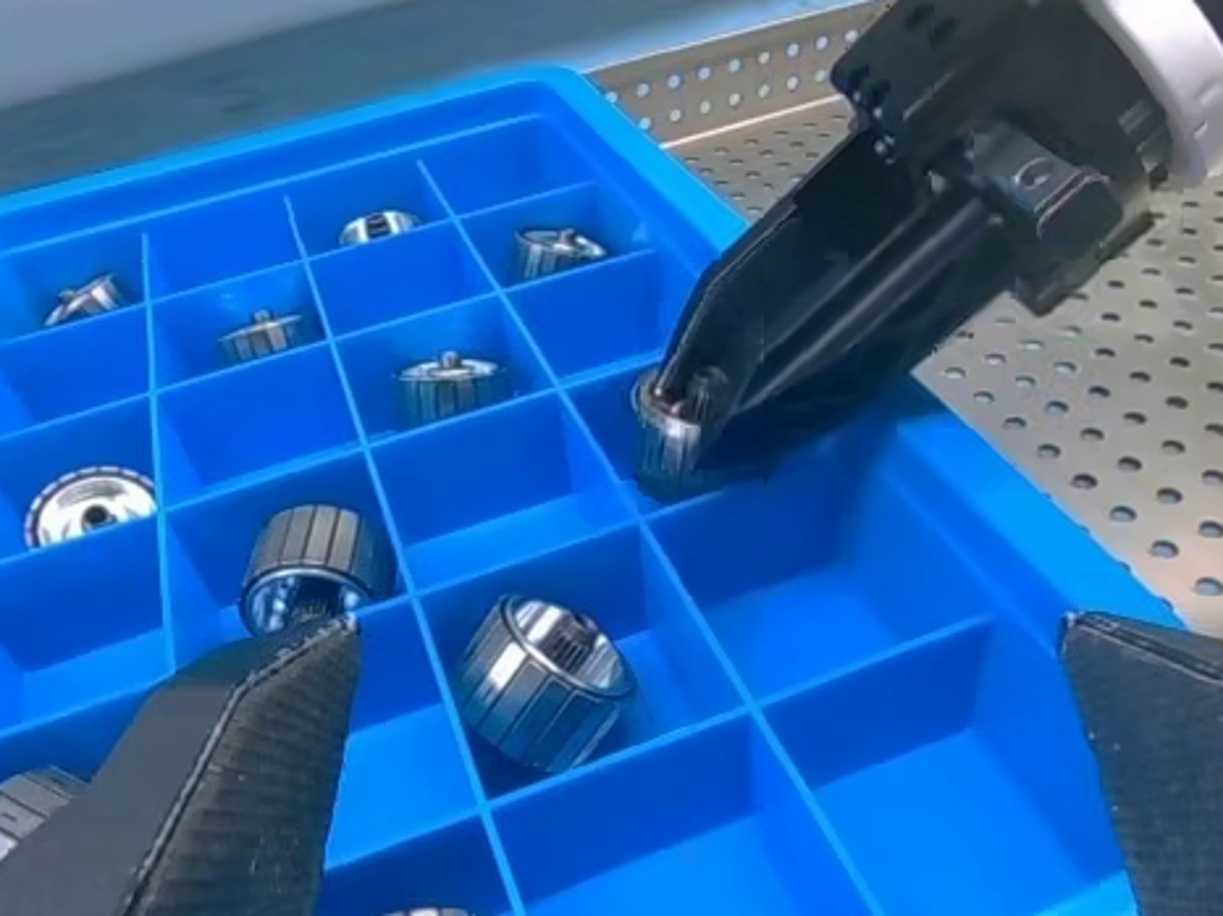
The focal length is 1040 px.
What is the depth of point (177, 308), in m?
0.318
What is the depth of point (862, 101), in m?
0.194
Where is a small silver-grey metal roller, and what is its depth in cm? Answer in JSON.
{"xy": [324, 560], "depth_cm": 23.3}
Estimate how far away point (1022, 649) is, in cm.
18.9
